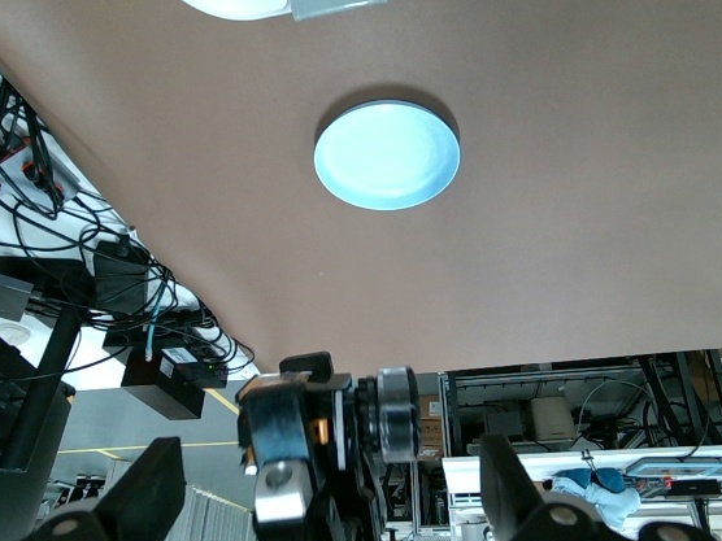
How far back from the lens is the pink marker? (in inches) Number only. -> No pink marker in this image.
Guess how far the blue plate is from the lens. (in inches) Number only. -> 26.0
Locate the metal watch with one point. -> Not found.
